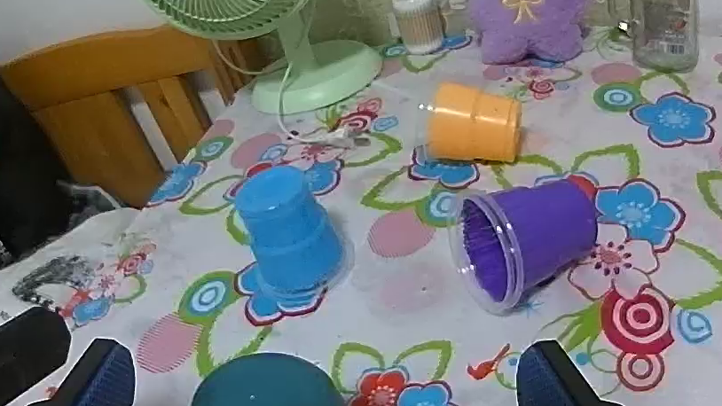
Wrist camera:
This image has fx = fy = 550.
> Compared to the blue cup at (295,243), does the purple cup at (513,238) lie to the left or the right in this wrist-camera image?
Right
> Is the orange cup at (468,123) to the left or right of the blue cup at (295,243) in the image?
Right
> At a 10 centimeters opening, is the orange cup at (468,123) narrow enough for the gripper fingers? Answer yes or no.
Yes
> The orange cup at (468,123) stays where it is. Does the blue cup at (295,243) need to move up or down in the image to get there?
Up
> When the orange cup at (468,123) is the comparison point, does the purple cup at (513,238) sit farther from the camera or closer to it?
Closer
> Given a 11 centimeters finger opening, is the blue cup at (295,243) too wide? Answer yes or no.
No
> To get the purple cup at (513,238) to the orange cup at (468,123), which way does it have to go in the frame: down or up?
Up
